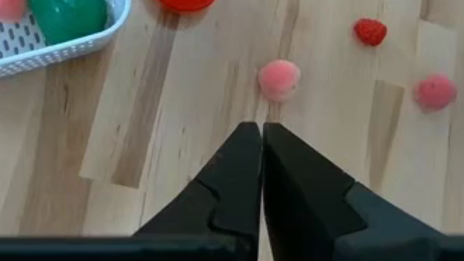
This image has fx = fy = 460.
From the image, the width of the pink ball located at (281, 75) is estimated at 3.1 cm.
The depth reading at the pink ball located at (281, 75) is 36.1 cm.
